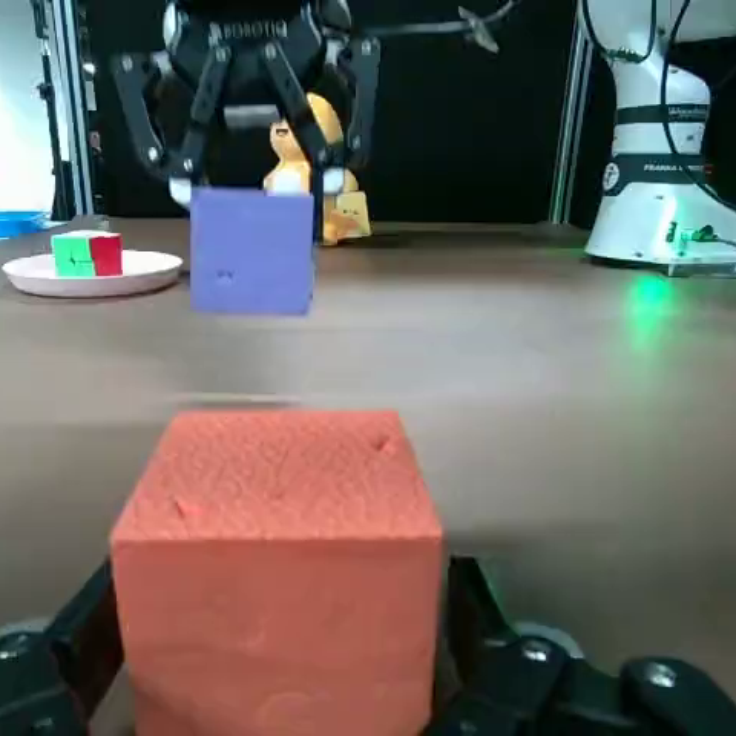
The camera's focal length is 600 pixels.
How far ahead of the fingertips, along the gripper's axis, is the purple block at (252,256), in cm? 12 cm or so.
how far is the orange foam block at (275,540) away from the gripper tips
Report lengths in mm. That's about 52 mm.
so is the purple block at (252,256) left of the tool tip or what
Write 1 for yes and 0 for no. 1
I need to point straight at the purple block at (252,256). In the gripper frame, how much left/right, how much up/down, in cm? Shift 3 cm left and 9 cm up.
